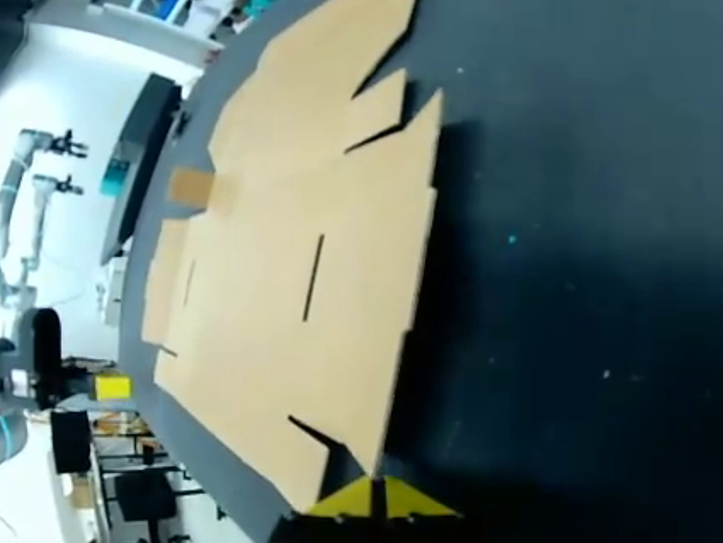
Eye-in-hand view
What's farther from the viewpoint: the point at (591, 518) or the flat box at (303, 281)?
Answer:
I think the flat box at (303, 281).
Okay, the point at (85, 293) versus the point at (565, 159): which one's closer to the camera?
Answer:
The point at (565, 159) is nearer.
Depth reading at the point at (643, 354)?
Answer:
About 73 millimetres from the camera.
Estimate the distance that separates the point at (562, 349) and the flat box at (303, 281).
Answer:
Around 128 millimetres, point to point.
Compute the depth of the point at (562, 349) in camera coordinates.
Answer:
Roughly 90 millimetres from the viewpoint.
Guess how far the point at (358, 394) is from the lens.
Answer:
Roughly 133 millimetres from the viewpoint.
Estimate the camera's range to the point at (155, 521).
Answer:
That's 2383 millimetres.
